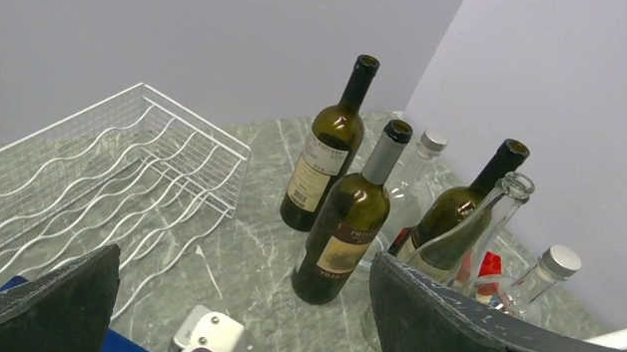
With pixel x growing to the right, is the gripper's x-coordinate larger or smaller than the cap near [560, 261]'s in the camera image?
Smaller
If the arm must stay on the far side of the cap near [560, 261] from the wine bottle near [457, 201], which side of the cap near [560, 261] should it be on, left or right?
Right
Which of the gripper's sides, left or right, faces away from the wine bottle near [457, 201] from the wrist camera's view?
Left
